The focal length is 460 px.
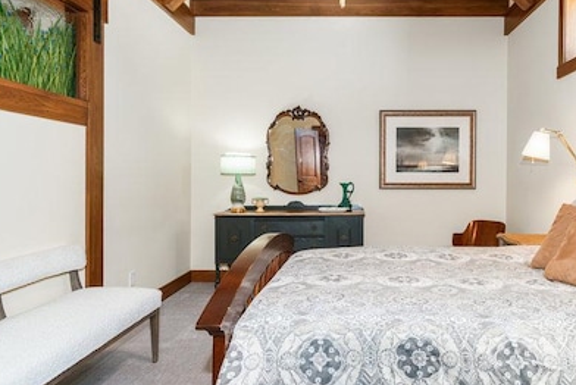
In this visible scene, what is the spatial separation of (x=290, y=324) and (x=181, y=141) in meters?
3.92

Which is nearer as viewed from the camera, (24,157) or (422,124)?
(24,157)

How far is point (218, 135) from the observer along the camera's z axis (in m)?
5.38

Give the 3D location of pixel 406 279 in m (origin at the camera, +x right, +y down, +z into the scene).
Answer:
(0.52, 0.38, 1.97)

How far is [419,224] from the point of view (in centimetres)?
509

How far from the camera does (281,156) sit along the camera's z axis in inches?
206

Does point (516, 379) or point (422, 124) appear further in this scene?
point (422, 124)

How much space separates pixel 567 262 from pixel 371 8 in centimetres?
391

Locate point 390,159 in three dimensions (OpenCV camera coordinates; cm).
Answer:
(116, -37, 508)

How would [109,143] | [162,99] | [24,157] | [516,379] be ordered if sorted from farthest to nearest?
[162,99] → [109,143] → [24,157] → [516,379]

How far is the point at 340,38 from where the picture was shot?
5.12 meters

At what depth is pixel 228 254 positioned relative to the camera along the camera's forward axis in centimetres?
479

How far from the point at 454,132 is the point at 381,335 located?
3982 millimetres

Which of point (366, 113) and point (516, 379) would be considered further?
point (366, 113)

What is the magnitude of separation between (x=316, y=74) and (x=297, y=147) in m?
0.86

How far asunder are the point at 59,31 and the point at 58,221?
1.23 m

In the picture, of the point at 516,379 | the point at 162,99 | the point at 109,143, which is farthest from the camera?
the point at 162,99

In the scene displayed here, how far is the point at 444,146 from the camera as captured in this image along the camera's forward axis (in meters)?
4.98

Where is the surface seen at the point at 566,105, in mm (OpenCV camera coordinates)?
(2237, -703, 3404)

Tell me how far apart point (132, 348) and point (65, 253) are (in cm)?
85

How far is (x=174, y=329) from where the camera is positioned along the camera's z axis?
379 cm

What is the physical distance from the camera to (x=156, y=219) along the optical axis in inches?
180

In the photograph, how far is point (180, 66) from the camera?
16.7ft
